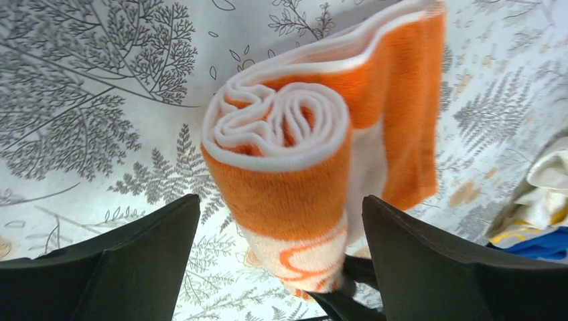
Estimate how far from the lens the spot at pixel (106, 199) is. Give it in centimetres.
~15.7 cm

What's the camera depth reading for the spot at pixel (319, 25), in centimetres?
~15.8 cm

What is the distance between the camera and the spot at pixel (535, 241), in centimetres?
~57.6 cm

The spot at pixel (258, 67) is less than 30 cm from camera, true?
Yes

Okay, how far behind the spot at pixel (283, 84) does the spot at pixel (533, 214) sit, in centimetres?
~34.9 cm

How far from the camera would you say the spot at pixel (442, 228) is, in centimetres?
~42.8 cm

